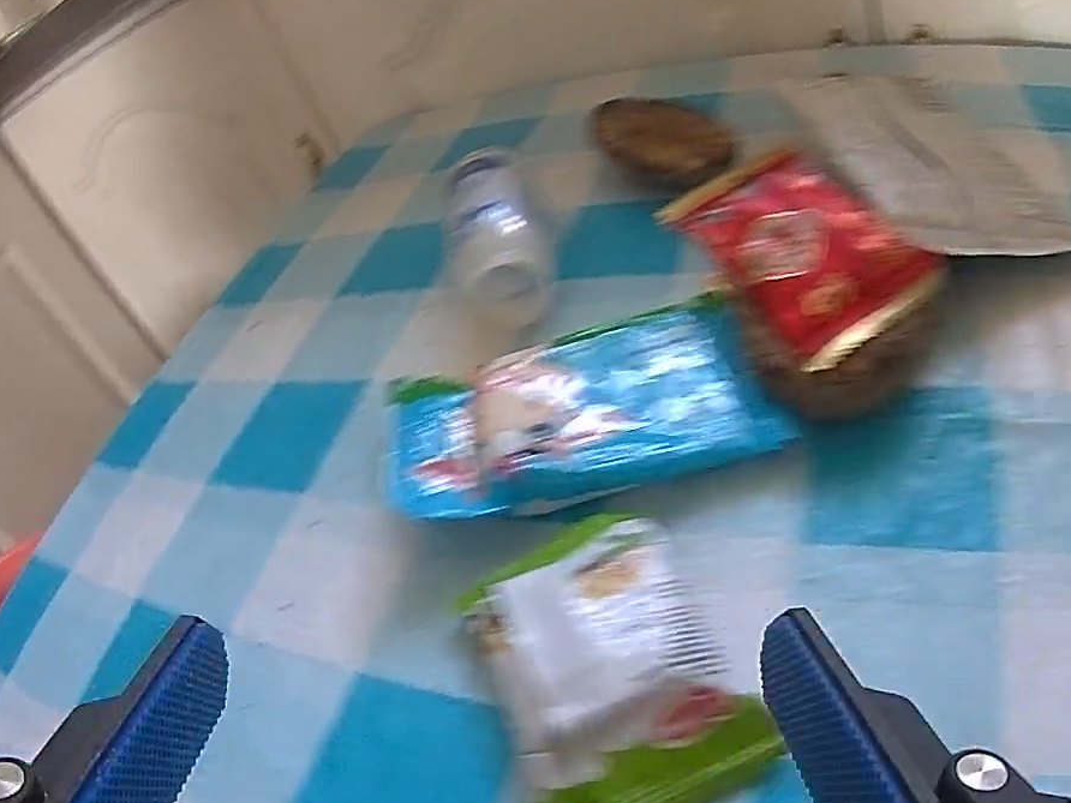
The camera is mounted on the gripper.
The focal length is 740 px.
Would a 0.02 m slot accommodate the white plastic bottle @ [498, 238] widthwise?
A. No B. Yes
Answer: A. No
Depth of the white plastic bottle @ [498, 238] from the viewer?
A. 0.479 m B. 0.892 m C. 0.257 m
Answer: C. 0.257 m
